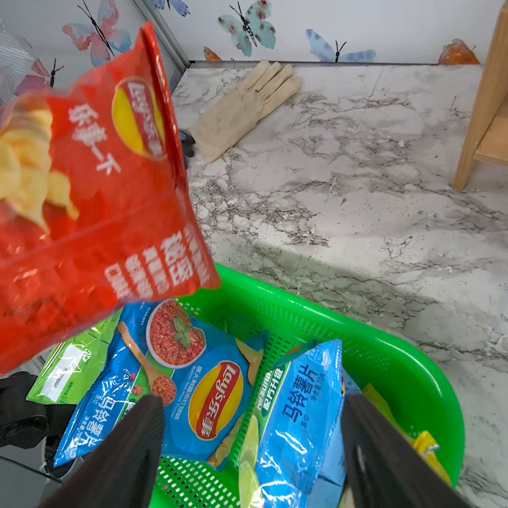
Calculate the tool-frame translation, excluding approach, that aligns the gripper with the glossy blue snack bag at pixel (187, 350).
left: 6.0 centimeters and down: 12.7 centimeters
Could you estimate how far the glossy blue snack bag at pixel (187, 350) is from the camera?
around 29.3 centimeters
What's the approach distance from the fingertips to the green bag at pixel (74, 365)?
around 15.8 centimeters
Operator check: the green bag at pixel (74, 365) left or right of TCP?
left
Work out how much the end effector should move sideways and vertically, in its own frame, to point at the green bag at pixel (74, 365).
left: 18.5 centimeters and down: 15.0 centimeters
